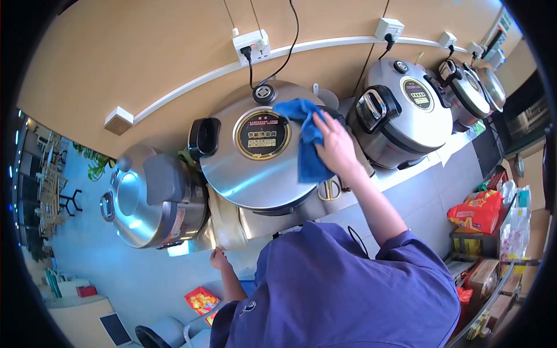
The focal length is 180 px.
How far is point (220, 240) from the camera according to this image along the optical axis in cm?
69.4

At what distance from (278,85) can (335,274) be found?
0.545 metres

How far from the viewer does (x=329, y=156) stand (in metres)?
0.393

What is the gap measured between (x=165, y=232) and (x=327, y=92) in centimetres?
81.9

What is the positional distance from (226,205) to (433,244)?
1.938 m

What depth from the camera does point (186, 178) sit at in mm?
543

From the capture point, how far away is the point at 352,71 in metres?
0.648

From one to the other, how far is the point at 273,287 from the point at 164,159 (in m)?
0.483

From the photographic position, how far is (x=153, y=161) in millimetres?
465

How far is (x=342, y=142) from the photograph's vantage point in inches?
15.17

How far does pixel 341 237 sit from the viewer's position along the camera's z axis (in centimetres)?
44.1

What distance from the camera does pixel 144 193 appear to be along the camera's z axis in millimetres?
439

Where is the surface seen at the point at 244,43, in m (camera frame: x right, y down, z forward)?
(-0.097, -0.311, 0.353)

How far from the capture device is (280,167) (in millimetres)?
735

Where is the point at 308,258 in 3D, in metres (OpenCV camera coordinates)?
(0.050, 0.175, 0.320)

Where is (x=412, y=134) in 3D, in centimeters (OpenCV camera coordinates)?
(46.9, -12.8, 52.2)

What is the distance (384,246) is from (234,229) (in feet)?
1.916
